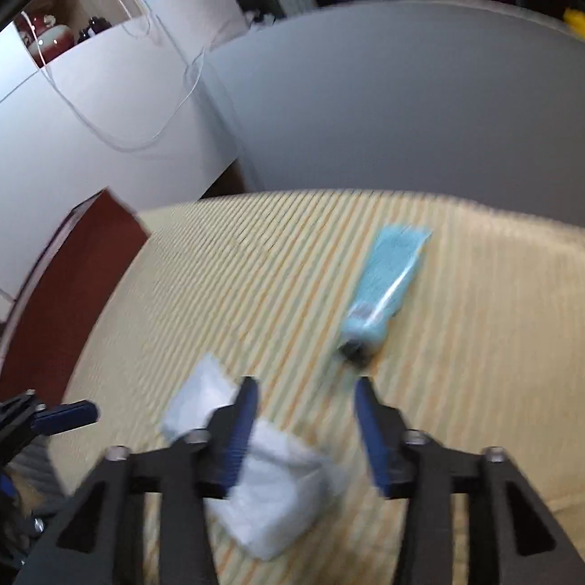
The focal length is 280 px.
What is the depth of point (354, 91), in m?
0.39
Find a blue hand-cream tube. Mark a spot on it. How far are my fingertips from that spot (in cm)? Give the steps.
Where the fingertips would meet: pixel (304, 389), depth ≈ 12.9 cm
Blue hand-cream tube: pixel (393, 261), depth ≈ 15.4 cm
Forward = object depth - fingertip depth = 15.4 - 12.9 = 2.5 cm
Right of the fingertips ≈ 5.2 cm
Down from the fingertips ≈ -6.7 cm
Total distance = √(forward² + right² + down²) = √(2.5² + 5.2² + (-6.7)²) = 8.8 cm
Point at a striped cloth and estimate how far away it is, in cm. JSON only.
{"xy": [525, 340], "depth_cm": 12.1}
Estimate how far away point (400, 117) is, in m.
0.40
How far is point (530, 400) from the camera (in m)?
0.11
